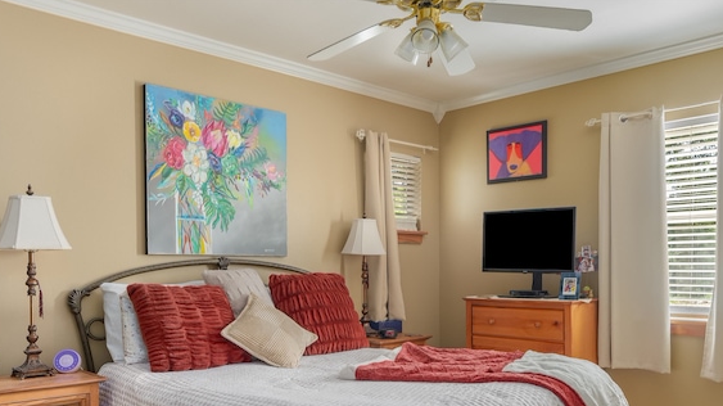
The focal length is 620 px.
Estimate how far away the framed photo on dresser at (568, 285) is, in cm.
414.1
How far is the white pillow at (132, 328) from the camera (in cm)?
309.4
